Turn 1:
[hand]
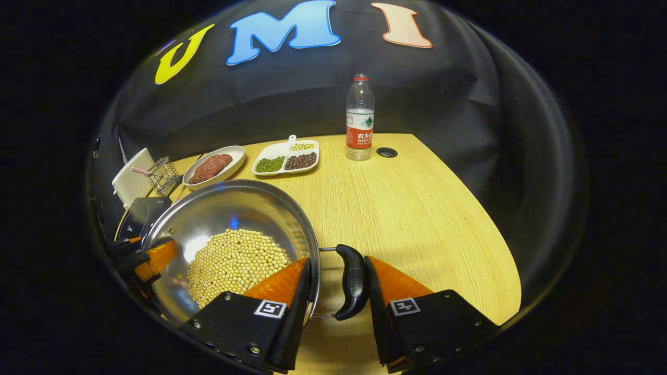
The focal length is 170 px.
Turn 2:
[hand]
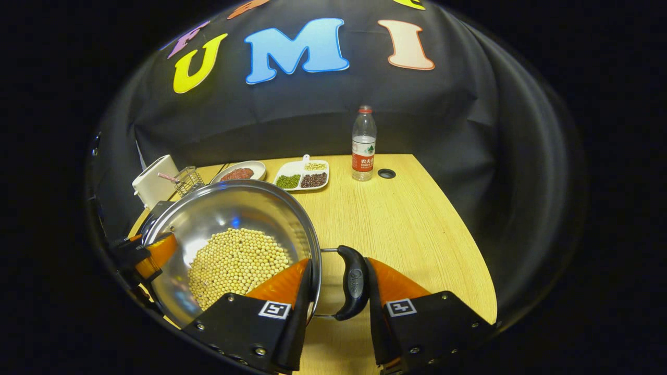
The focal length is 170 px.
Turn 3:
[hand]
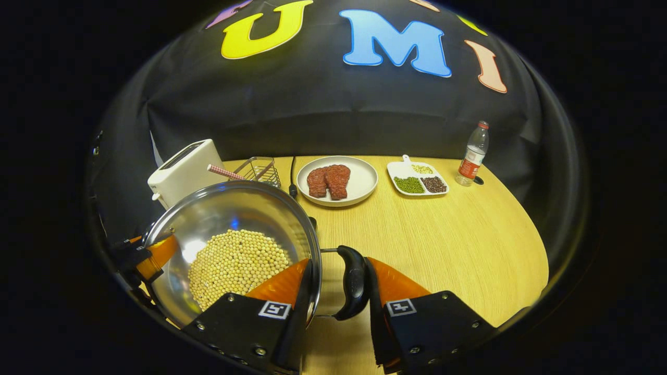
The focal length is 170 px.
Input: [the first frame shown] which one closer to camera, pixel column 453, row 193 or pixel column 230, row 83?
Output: pixel column 453, row 193
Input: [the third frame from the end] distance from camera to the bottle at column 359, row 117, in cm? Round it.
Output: 31
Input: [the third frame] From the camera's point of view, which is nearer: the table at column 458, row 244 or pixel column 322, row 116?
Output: table at column 458, row 244
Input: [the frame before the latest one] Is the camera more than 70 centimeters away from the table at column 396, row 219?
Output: No.
